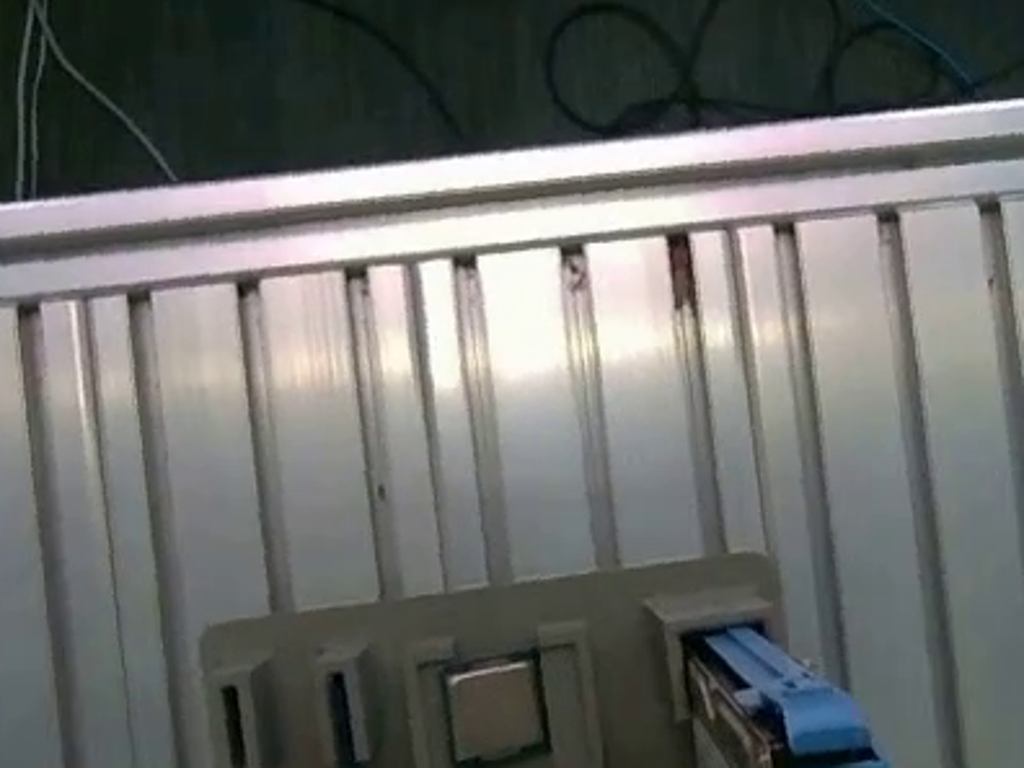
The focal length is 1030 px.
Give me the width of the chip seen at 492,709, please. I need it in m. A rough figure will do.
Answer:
Roughly 0.03 meters
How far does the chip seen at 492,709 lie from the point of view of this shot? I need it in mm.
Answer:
Roughly 357 millimeters
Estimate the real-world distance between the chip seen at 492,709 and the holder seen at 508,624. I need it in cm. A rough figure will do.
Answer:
Roughly 3 centimeters
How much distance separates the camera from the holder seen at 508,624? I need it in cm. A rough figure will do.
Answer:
Roughly 37 centimeters
